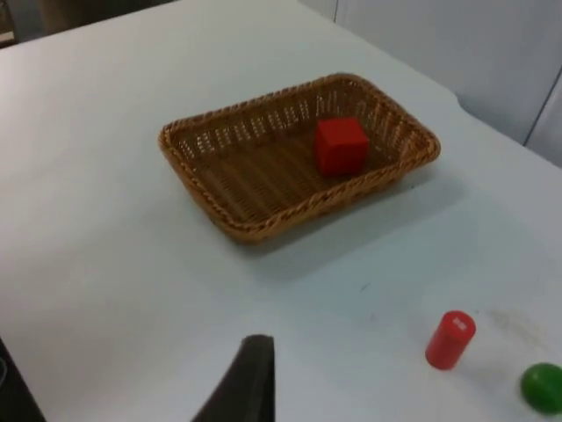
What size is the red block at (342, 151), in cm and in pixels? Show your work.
Real size ≈ 6.6 cm
Endpoints: (339, 118), (344, 174)
Size in pixels = √((344 - 339)² + (174 - 118)²) = 56 px
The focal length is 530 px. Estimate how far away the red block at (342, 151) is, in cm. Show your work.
Distance from the camera = focal length · real size / size in pixels = 530 · 6.6 / 56 = 62.5 cm
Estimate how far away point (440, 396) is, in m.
0.476
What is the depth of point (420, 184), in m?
0.669
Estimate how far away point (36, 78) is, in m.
0.750
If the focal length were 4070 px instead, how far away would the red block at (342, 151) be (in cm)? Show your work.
Distance from the camera = focal length · real size / size in pixels = 4070 · 6.6 / 56 = 479.7 cm
